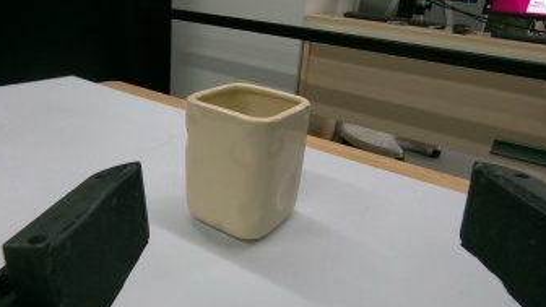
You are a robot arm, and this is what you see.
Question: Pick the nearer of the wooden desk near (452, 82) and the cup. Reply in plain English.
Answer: Comparing the wooden desk and the cup, the smaller distance from the camera belongs to the cup.

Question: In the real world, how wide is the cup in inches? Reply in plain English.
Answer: The true width of the cup is 3.7 inches.

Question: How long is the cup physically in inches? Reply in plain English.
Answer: Physically, the cup is about 5.3 inches in length.

